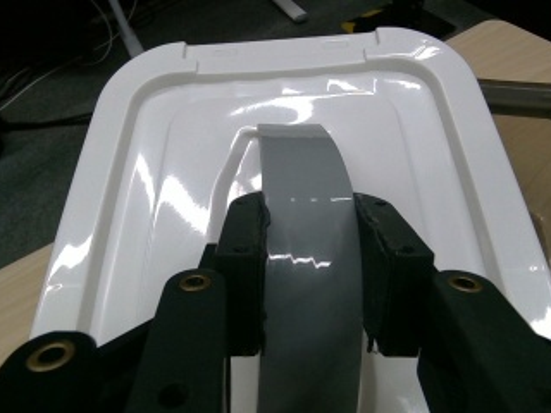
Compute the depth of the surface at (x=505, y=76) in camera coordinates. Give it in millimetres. ~473 mm
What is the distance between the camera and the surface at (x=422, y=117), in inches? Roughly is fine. ~6 in
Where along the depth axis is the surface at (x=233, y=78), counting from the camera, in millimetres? ~171 mm
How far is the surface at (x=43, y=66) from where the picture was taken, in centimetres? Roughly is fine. ~174 cm
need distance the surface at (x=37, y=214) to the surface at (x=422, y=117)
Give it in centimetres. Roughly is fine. ~138 cm
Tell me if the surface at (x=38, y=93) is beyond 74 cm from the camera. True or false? true
